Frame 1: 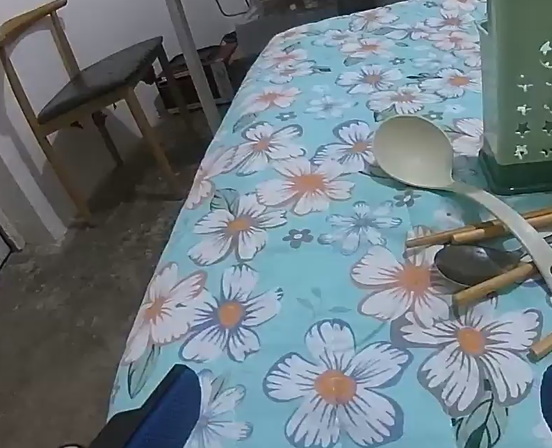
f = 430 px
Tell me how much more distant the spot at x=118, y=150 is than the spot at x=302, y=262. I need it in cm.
134 centimetres
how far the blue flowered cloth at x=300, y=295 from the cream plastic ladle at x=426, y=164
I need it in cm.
13 centimetres
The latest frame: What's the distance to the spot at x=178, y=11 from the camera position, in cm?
104 centimetres
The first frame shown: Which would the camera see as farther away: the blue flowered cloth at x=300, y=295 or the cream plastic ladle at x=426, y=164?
the cream plastic ladle
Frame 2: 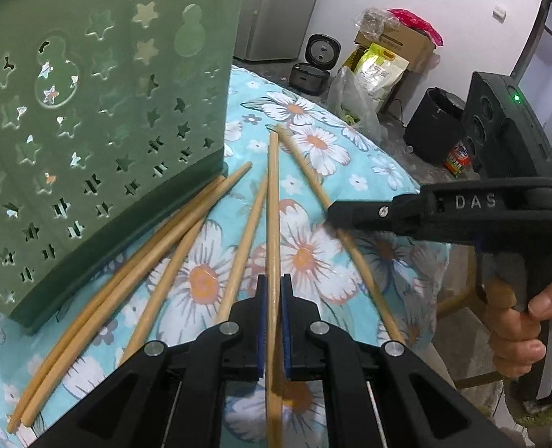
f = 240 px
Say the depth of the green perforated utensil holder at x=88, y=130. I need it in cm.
7 centimetres
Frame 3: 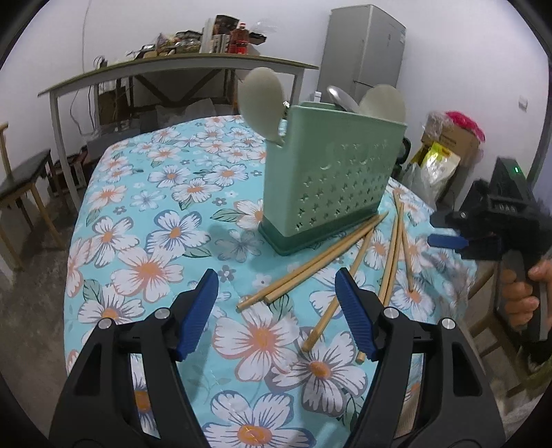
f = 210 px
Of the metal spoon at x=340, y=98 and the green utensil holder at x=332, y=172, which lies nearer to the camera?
the green utensil holder
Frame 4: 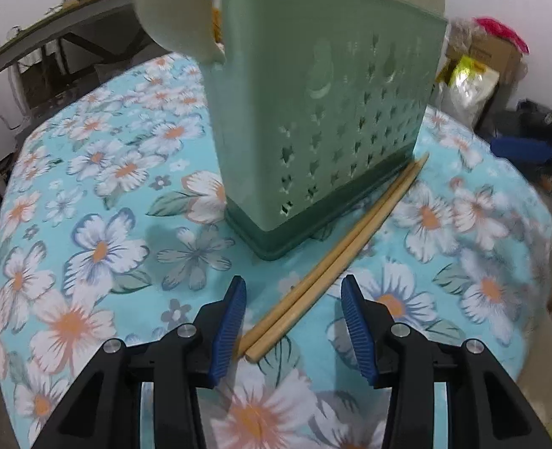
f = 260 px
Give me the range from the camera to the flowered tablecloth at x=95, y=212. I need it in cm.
17 centimetres
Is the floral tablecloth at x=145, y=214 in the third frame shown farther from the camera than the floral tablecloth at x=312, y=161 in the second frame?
yes
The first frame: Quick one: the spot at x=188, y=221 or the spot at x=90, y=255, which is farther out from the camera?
the spot at x=90, y=255
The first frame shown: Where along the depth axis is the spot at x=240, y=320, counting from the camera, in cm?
23 centimetres
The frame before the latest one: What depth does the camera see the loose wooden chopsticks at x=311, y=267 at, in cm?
20 centimetres
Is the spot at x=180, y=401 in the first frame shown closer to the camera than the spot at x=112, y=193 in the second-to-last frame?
yes
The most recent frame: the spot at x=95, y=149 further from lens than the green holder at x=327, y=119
yes
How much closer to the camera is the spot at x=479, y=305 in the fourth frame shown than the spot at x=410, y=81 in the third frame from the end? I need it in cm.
125 centimetres
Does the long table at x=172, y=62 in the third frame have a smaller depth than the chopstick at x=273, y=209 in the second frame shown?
no
